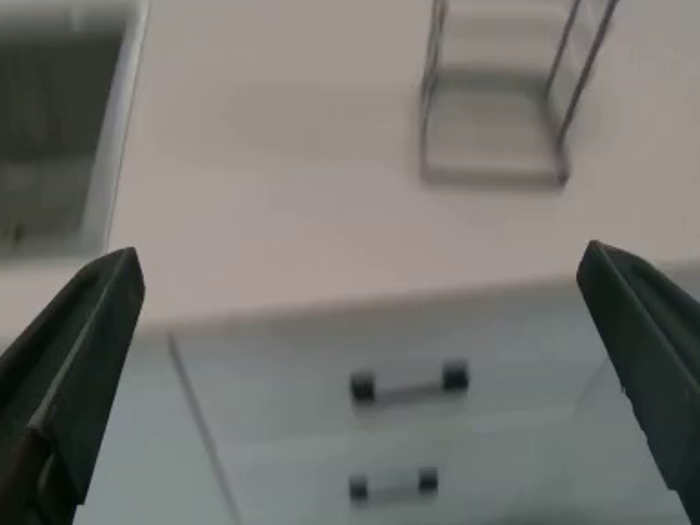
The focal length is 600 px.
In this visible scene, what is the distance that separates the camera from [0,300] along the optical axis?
375 millimetres

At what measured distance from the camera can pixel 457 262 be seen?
41.9 cm

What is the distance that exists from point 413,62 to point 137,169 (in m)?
0.268

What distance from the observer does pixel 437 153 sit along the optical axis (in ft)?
1.555

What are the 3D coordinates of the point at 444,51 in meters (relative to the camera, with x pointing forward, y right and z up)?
(0.566, 0.086, 0.194)

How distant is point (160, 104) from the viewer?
505mm

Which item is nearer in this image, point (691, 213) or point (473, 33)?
point (691, 213)

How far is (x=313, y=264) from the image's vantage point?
399mm

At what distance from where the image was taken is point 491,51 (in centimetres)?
56.8

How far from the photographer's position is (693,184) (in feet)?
1.545

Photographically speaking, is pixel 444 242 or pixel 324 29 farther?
pixel 324 29

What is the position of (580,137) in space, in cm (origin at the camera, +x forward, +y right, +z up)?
(49.8, 18.6, 10.1)

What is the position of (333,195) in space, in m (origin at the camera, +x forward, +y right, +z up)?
(0.440, -0.013, 0.049)

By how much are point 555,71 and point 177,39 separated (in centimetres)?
35.2

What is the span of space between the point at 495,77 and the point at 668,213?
18.9 cm

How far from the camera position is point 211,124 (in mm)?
489

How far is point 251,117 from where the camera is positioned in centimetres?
49.6

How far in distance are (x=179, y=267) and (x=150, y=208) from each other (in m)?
0.060

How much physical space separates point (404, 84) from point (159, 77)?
0.218m

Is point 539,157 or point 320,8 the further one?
point 320,8

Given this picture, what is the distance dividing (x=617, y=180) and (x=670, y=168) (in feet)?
0.164
